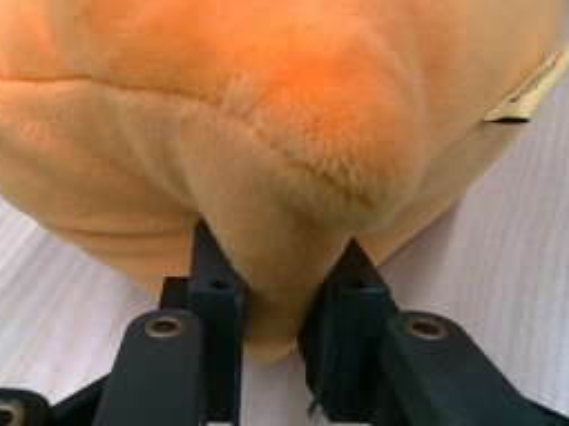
estimated depth of point <170, 59>:
8 cm
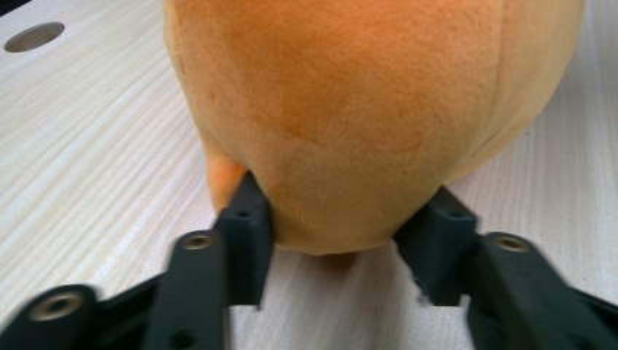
estimated depth of point <451, 201>:
8 cm
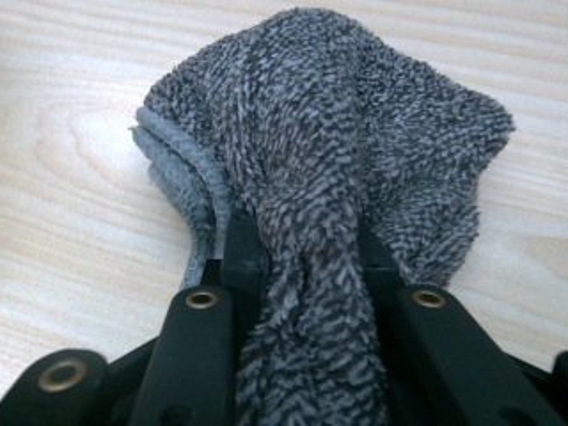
estimated depth of point <538, 47>:
15 cm
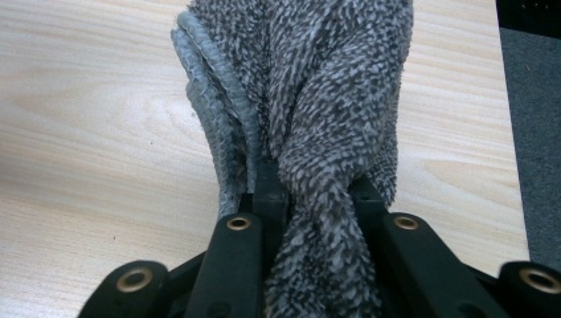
estimated depth of point <318, 47>:
8 cm
